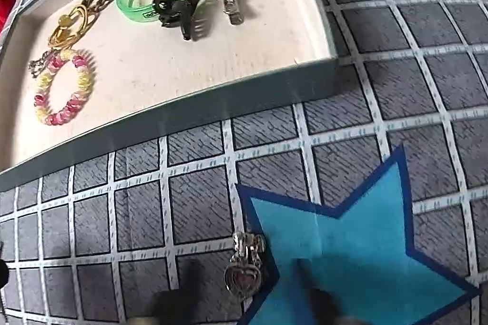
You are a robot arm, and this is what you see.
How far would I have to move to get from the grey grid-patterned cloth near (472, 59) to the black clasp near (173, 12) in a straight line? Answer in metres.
0.194 metres

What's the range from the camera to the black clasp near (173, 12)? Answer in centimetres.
16.3 centimetres

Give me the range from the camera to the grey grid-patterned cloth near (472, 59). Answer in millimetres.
125 millimetres

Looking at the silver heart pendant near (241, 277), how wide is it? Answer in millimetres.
19 millimetres

